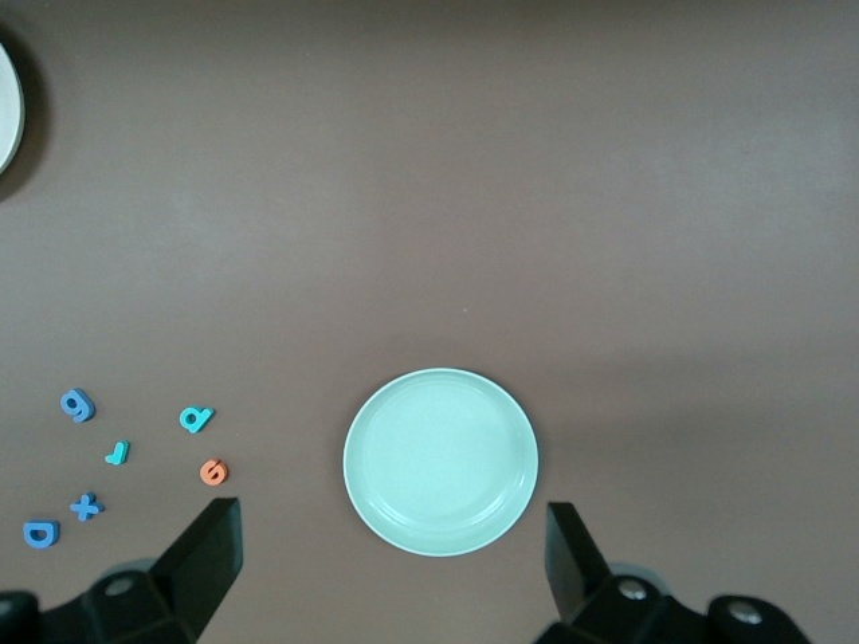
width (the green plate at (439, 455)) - 8 in.
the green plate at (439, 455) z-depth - 22 in.
